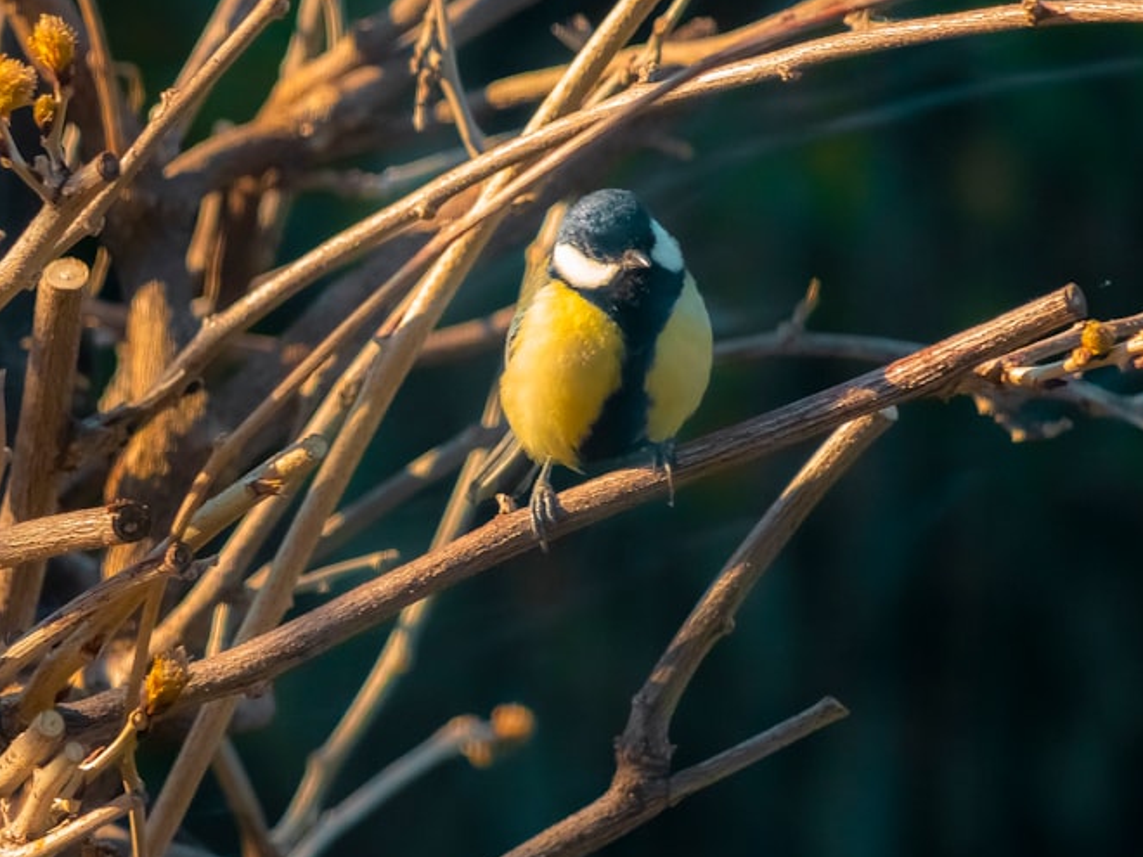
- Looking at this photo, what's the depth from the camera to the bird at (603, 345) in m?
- around 0.834 m
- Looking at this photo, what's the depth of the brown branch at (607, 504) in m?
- around 0.667 m
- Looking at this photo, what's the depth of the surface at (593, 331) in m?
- around 0.836 m
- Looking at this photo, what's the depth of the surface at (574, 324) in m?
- around 0.839 m
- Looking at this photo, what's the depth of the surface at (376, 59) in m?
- around 0.945 m
